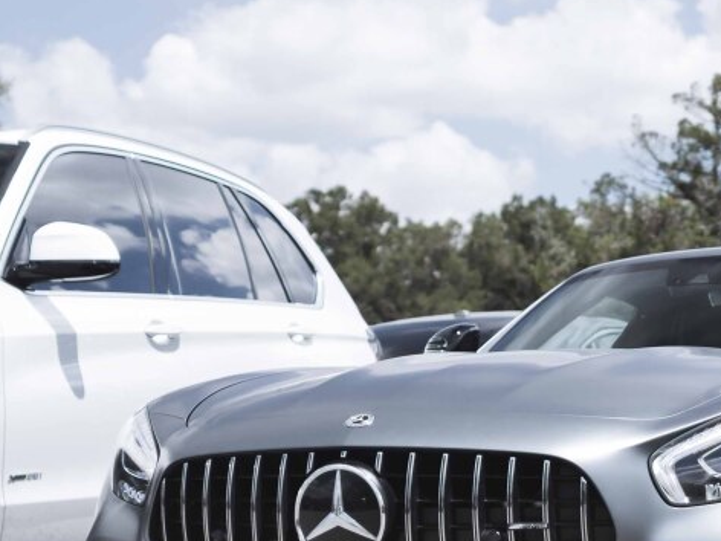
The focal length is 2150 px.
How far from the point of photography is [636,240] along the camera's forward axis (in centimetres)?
7447

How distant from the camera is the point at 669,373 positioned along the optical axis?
5408mm

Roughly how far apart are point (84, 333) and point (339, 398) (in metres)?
2.15

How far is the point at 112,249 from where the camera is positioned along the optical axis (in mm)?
7172

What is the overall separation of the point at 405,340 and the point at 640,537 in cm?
1254

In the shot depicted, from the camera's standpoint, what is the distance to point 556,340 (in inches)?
260

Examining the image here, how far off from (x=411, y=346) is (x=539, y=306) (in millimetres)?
10522

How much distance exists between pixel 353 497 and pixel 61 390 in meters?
2.41

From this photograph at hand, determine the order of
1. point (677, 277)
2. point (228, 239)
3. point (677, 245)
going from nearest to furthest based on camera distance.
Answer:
point (677, 277) → point (228, 239) → point (677, 245)

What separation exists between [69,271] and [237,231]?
5.61ft

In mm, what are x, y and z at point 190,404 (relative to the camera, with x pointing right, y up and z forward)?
(-475, -374, 6035)

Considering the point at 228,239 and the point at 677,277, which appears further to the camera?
the point at 228,239

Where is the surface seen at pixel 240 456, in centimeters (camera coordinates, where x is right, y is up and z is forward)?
(-30, -47, 542)

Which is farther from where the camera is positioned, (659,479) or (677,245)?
(677,245)

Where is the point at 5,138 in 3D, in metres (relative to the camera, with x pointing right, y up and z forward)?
(-1.26, 0.47, 7.76)

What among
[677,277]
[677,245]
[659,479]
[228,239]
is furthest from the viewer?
[677,245]

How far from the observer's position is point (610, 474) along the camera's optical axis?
491cm

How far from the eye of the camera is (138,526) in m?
5.64

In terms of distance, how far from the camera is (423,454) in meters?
5.13

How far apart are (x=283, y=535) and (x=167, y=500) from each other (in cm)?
42

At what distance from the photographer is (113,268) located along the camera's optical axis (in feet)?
23.6

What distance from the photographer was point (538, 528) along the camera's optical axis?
495 centimetres
